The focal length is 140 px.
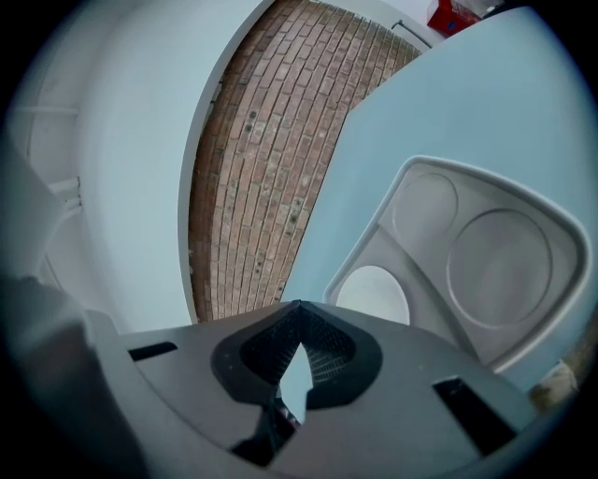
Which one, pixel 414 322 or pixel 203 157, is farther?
pixel 203 157

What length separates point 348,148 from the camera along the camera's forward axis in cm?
50.5

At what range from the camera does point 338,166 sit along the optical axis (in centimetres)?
56.6

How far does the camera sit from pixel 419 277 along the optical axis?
132mm

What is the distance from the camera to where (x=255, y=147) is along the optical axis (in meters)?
0.652

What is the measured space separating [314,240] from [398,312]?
50.4 centimetres

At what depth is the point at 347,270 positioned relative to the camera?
28.6cm

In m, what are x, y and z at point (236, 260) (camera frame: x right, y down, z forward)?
(-0.438, 0.160, 0.907)

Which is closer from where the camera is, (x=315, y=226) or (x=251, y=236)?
(x=315, y=226)

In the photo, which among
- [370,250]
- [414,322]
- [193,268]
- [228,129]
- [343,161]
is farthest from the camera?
[193,268]

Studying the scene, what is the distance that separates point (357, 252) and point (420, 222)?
0.435 ft

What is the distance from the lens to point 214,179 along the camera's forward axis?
0.695 meters

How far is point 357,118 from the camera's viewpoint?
463mm

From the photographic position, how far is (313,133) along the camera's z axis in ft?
2.109

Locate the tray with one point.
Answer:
(501, 266)

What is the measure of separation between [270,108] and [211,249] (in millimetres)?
923

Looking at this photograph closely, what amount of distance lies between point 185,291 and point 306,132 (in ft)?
4.343

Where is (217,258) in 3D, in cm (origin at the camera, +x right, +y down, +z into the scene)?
(-58.4, 15.0, 89.3)
